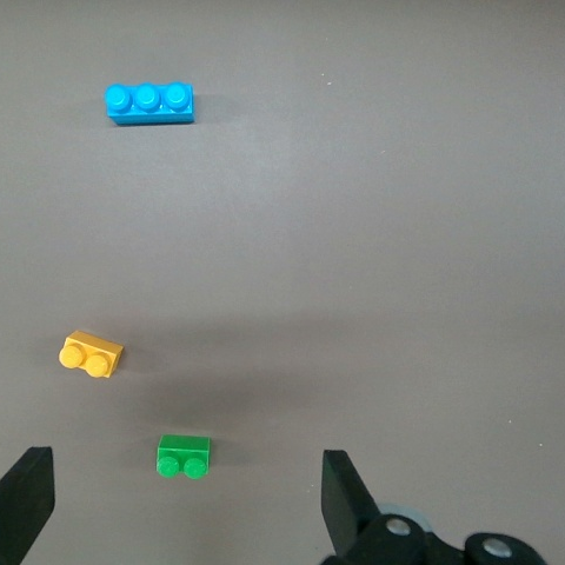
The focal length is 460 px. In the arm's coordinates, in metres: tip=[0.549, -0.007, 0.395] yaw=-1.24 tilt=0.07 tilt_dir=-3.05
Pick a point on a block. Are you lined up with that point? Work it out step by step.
Block: at (148, 102)
Going straight down, the gripper lands at: (216, 287)
Error right in the picture ≈ -0.067 m
Error up in the picture ≈ 0.208 m
Picture right, in the arm's axes = (cos(yaw), sin(yaw)) = (cos(-1.24), sin(-1.24)) = (0.325, -0.946)
Picture up, in the arm's axes = (-sin(yaw), cos(yaw)) = (0.946, 0.325)
Move = error right * picture right + error up * picture up = -0.067 * (0.325, -0.946) + 0.208 * (0.946, 0.325) = (0.175, 0.131) m
Goal = tip + move = (0.549, -0.007) + (0.175, 0.131) = (0.724, 0.124) m
Length of the move = sqrt(0.175^2 + 0.131^2) = 0.219 m
Lined up (within 0.02 m)? 0.219 >= 0.02, so no
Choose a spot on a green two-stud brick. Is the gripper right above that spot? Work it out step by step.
Green two-stud brick: at (185, 453)
Going straight down, the gripper lands at: (216, 287)
Error right in the picture ≈ -0.039 m
Error up in the picture ≈ -0.195 m
Picture right, in the arm's axes = (cos(yaw), sin(yaw)) = (cos(-1.24), sin(-1.24)) = (0.325, -0.946)
Picture up, in the arm's axes = (-sin(yaw), cos(yaw)) = (0.946, 0.325)
Move = error right * picture right + error up * picture up = -0.039 * (0.325, -0.946) + (-0.195) * (0.946, 0.325) = (-0.197, -0.026) m
Goal = tip + move = (0.549, -0.007) + (-0.197, -0.026) = (0.352, -0.033) m
Length of the move = sqrt((-0.197)^2 + (-0.026)^2) = 0.199 m
Lined up (within 0.02 m)? 0.199 >= 0.02, so no
